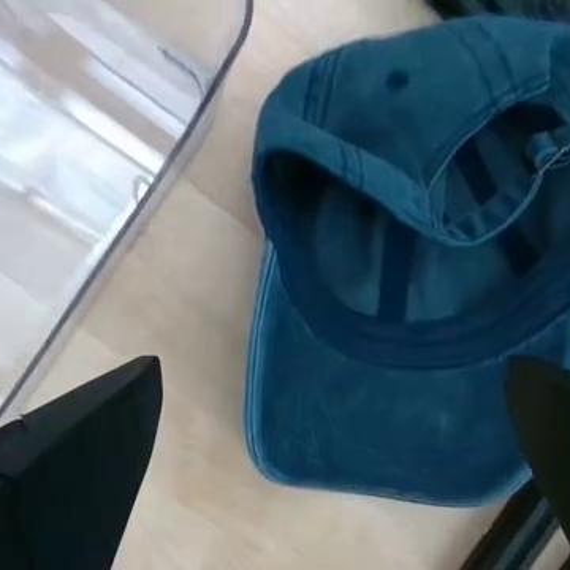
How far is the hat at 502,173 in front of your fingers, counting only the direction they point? About 18.0 centimetres.
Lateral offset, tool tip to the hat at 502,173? 10.7 centimetres right.
